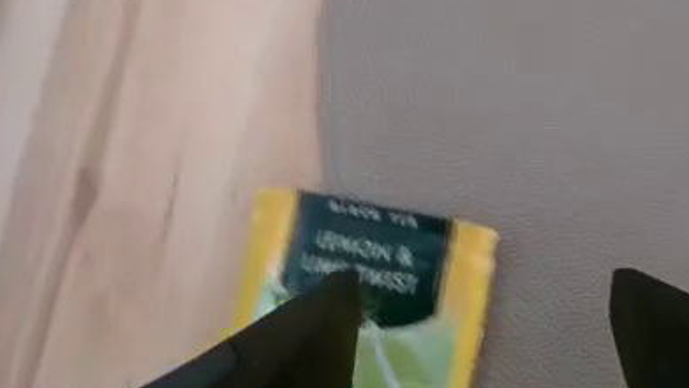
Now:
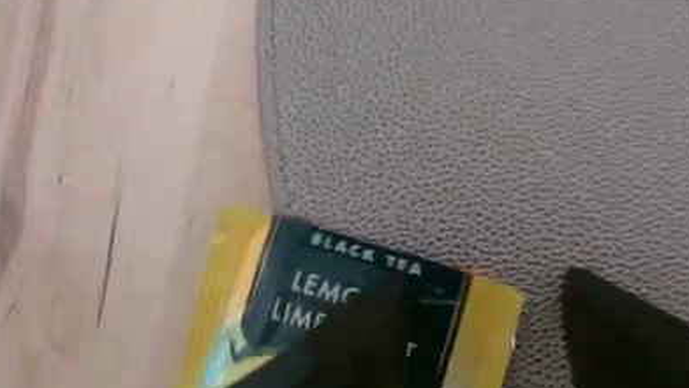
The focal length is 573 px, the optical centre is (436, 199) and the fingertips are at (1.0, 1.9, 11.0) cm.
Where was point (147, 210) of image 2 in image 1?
[201, 180]
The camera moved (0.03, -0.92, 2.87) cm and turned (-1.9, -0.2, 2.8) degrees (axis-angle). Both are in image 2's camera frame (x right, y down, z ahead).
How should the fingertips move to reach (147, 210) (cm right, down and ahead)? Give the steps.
Match in image 1: (201, 180)
Lens distortion: small
With the camera's turn undone = (201, 180) rotated by (1.9, 0.2, -2.8) degrees = (202, 172)
Shift in x = 202 - 147 = 55 px
Pixels from centre = 202 - 436 = -234 px
Depth = (focal length × move right - pixels from centre × move ahead) / shift = (573 × 0.03 - (-234) × 2.87) / 55 = (17.19 - (-671.58)) / 55 = 688.77 / 55 = 12.5 cm
Right of the camera = (x - centre x) × depth / focal length = (147 - 436) × 12.5 / 573 = -6.3 cm
Down from the camera = (y - centre y) × depth / focal length = (210 - 199) × 12.5 / 573 = 0.2 cm
Offset = (right, down, depth) - fingertips = (-6.3, 0.2, 12.5) - (1.0, 1.9, 11.0) = (-7.3, -1.7, 1.5) cm
Is that point where the fingertips would close? no
